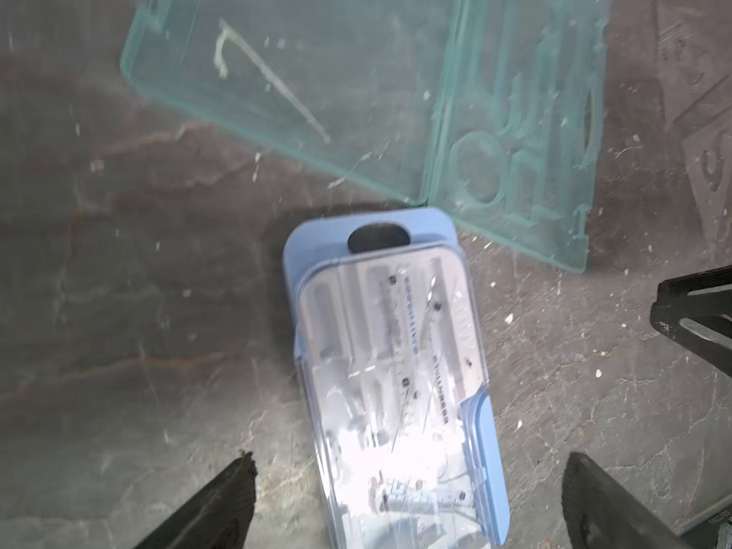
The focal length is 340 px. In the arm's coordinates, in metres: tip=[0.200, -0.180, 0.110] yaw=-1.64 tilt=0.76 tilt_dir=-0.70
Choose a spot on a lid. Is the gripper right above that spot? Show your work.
Lid: pixel (439, 101)
Spot straight below the gripper: (332, 419)
Error right in the image ≈ 0.070 m
Error up in the image ≈ 0.180 m
Image right, in the arm's axes = (cos(yaw), sin(yaw)) = (cos(-1.64), sin(-1.64)) = (-0.069, -0.998)
Image up, in the arm's axes = (-sin(yaw), cos(yaw)) = (0.998, -0.069)
Move = error right × image right + error up × image up = 0.070 × (-0.069, -0.998) + 0.180 × (0.998, -0.069) = (0.175, -0.082) m
New position = tip + move = (0.200, -0.180) + (0.175, -0.082) = (0.375, -0.262) m
Distance to move = √(0.175² + (-0.082)²) = 0.193 m
Lined up (within 0.02 m)? 0.193 ≥ 0.02, so no
